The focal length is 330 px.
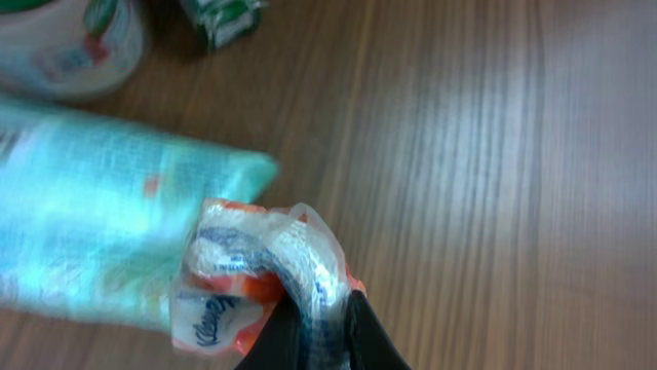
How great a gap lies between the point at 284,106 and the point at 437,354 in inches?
5.86

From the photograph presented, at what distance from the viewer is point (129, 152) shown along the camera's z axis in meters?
0.132

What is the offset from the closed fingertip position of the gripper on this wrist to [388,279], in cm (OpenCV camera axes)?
(3.2, 1.3, 7.4)

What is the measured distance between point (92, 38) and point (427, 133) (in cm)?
16.3

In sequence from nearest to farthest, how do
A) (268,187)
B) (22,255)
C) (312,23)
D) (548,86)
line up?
(22,255) < (268,187) < (312,23) < (548,86)

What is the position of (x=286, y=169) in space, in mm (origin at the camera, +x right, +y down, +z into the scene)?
(-19, -7, 168)

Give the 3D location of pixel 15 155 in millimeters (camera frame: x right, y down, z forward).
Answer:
(-111, -10, 119)

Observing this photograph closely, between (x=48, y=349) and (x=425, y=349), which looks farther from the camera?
(x=425, y=349)

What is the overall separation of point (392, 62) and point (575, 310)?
0.178 metres

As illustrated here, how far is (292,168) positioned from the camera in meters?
0.169

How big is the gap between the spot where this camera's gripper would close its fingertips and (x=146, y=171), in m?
0.089

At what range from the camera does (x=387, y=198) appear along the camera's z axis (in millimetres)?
177

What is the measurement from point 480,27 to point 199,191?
0.661 ft

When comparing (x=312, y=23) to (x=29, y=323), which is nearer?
(x=29, y=323)

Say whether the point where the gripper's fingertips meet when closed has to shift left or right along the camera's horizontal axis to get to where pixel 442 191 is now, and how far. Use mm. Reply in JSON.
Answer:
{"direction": "right", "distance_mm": 66}

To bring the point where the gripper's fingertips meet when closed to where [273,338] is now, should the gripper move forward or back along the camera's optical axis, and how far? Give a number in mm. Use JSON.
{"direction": "back", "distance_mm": 30}

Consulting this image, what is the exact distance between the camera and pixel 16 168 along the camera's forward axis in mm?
118

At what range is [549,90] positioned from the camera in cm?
21.7

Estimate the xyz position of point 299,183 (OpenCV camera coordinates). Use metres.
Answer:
(-0.013, 0.000, 0.168)

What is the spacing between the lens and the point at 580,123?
0.711 ft

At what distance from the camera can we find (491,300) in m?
0.180

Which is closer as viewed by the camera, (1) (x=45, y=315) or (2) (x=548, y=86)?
(1) (x=45, y=315)

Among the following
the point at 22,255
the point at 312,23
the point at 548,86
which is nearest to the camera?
the point at 22,255

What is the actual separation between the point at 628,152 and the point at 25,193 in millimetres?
328

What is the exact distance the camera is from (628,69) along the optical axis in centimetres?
23.5

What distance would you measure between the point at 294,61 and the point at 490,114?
0.401ft

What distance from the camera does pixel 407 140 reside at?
18.6 centimetres
